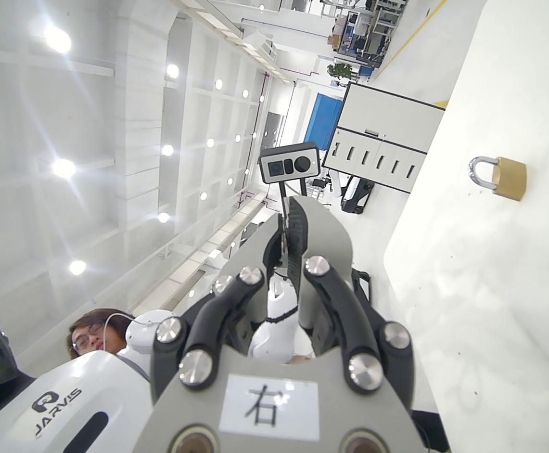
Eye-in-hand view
[request] Need depth of the padlock at (500, 177) from the camera. No need to be exact. Say it as you would aloud.
[reply] twenty-four centimetres
[request] what's the gap in depth from point (373, 45) to point (283, 123)
No need to be exact. Say it as you would aloud.
[reply] one hundred fifty-three centimetres
[request] What's the camera's distance to the table at (490, 282)? No need to be exact. Say it as you would aloud.
[reply] twenty-five centimetres
